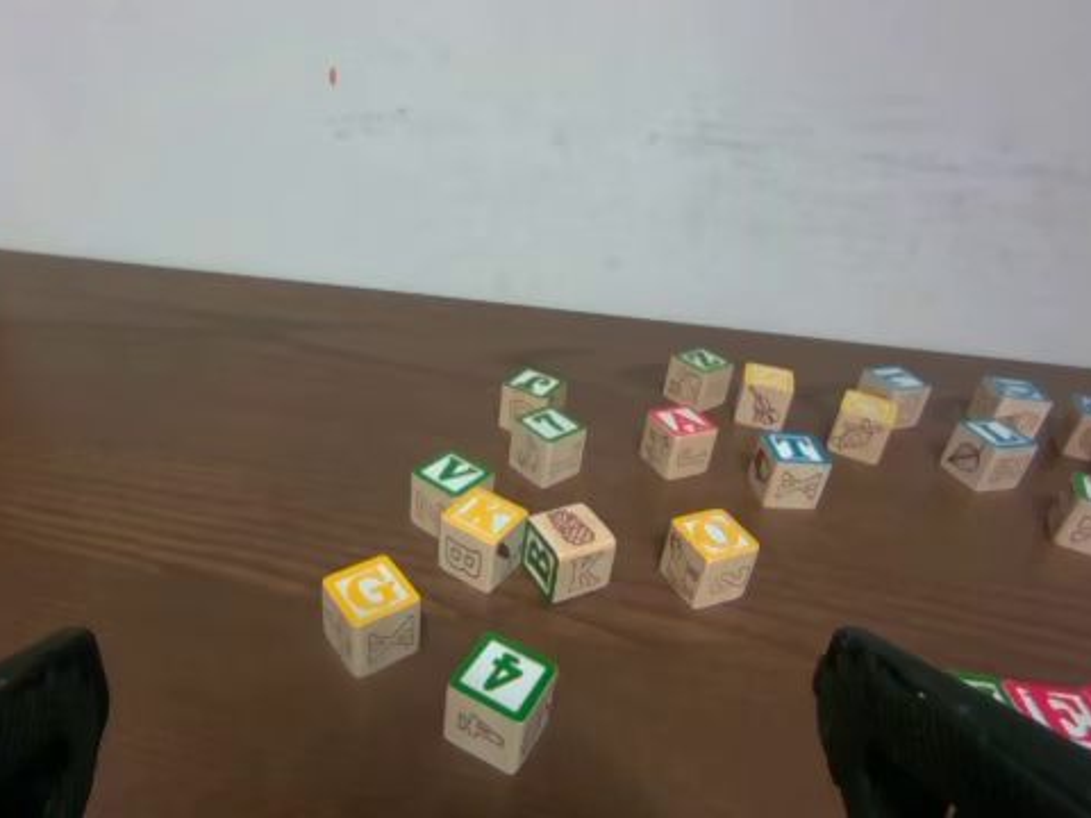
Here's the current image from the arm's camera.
For this image, determine the depth of the yellow-faced cube at (371, 601). Give it in cm. Format: JSON
Answer: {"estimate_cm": 28.8}
Verify: width of the yellow-faced cube at (371, 601) > 6 centimetres? Format: JSON
Answer: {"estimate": false}
